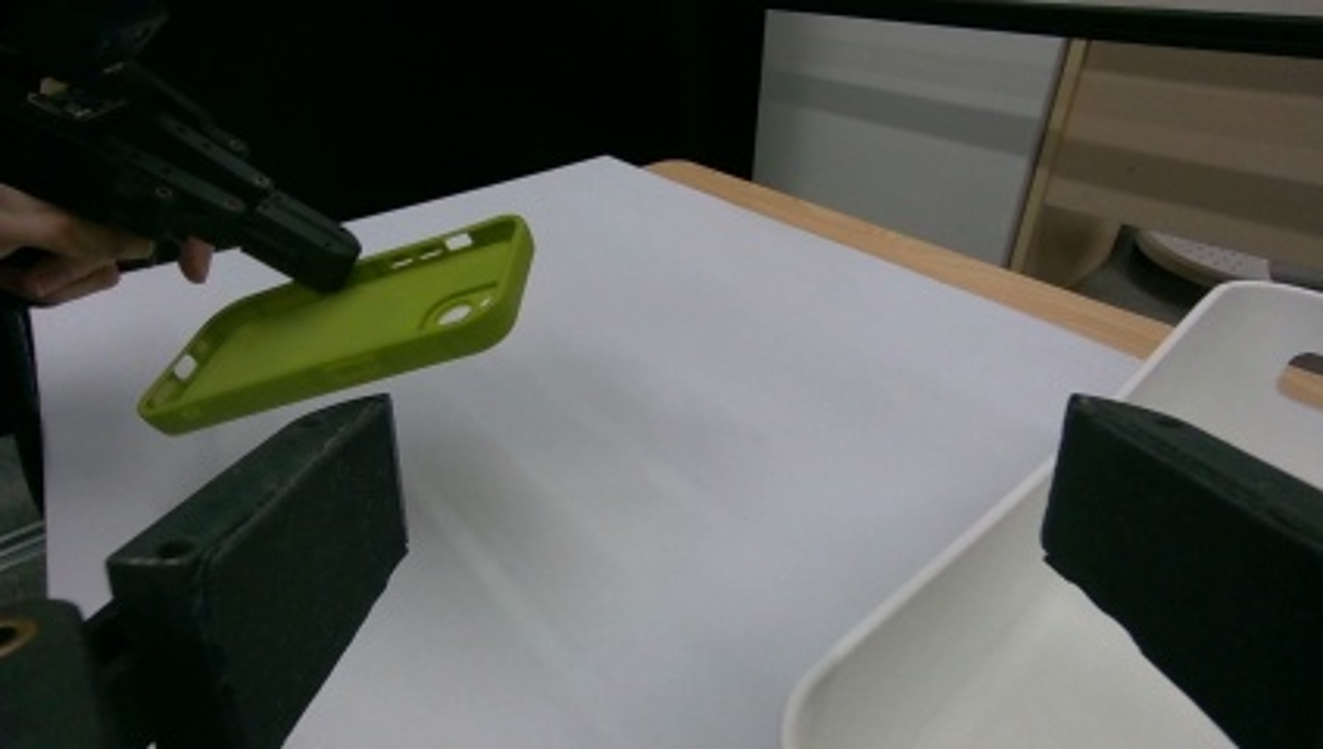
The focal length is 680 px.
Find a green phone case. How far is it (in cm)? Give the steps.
Location: (294, 344)
Edges: (149, 391), (530, 270)
Span in the image = sqrt((530 - 149)^2 + (391 - 270)^2) = 400 px
Real span ≈ 15.4 cm
Depth = focal length * real span / span in the image = 680 * 15.4 / 400 = 26.2 cm
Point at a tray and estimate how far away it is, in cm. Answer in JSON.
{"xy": [984, 663], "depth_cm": 22.5}
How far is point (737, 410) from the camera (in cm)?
35.3
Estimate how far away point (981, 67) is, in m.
1.344
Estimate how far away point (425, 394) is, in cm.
37.4
